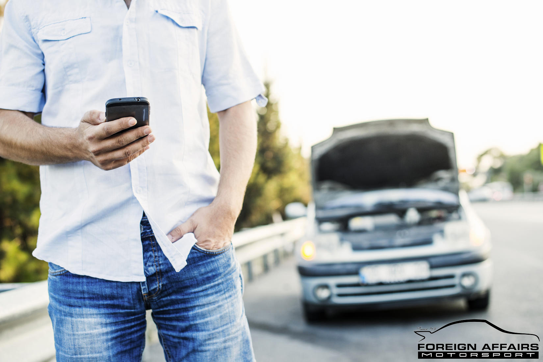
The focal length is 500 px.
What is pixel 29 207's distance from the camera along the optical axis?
5594 millimetres

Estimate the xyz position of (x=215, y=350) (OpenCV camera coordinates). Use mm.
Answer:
(-156, 469, 1381)

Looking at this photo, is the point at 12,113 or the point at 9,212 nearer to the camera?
the point at 12,113

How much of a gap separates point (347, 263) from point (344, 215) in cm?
69

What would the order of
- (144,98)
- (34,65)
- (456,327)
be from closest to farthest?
1. (144,98)
2. (34,65)
3. (456,327)

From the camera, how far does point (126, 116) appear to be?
1180 mm

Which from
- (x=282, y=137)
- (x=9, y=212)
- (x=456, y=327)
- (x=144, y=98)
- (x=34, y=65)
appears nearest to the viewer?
(x=144, y=98)

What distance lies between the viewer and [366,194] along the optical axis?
594 centimetres

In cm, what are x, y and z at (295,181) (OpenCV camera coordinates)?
(94, 4, 1995)

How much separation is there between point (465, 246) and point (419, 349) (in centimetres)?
130

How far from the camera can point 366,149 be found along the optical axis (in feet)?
21.5

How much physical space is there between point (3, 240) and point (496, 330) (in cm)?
497

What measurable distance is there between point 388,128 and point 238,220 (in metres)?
8.08

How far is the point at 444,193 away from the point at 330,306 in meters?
2.05

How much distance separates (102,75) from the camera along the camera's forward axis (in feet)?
4.60

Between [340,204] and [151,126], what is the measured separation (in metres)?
4.47

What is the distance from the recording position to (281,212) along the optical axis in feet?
64.3

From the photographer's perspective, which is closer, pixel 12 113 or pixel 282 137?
pixel 12 113

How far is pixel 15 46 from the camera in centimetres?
142

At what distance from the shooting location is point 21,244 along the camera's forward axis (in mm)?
5809

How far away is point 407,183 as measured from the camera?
24.3 feet

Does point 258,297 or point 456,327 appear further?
point 258,297

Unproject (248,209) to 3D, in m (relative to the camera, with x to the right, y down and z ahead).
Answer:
(-0.66, 0.83, 14.34)
